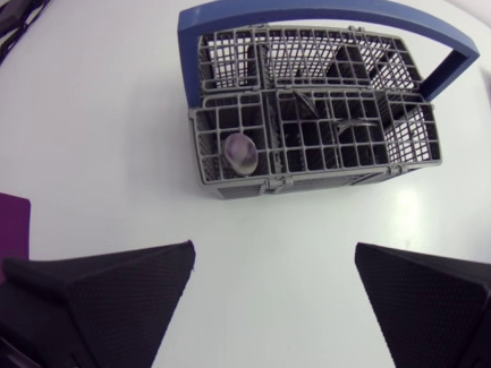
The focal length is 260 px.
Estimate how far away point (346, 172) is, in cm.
19.0
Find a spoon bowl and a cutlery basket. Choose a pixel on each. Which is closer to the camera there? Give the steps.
Spoon bowl: pixel (240, 150), depth ≈ 16.3 cm
Cutlery basket: pixel (309, 125), depth ≈ 19.8 cm
Compare the depths: 16.3 < 19.8
Closer to the camera: spoon bowl
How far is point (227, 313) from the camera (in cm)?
27.5
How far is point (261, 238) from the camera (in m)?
0.29
